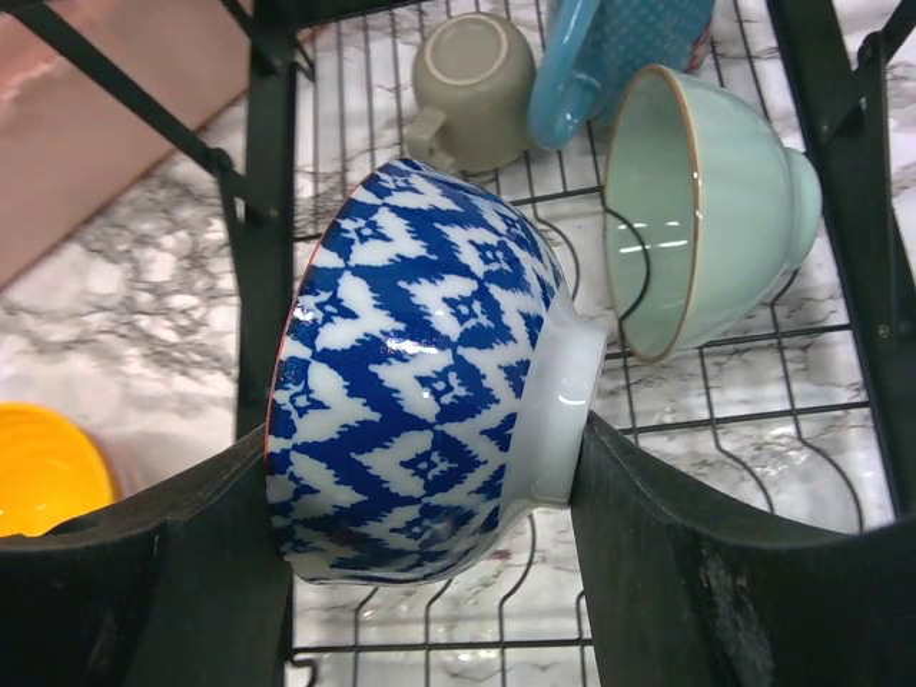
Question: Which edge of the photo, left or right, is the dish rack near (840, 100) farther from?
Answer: left

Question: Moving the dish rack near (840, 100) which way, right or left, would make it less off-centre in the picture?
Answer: left

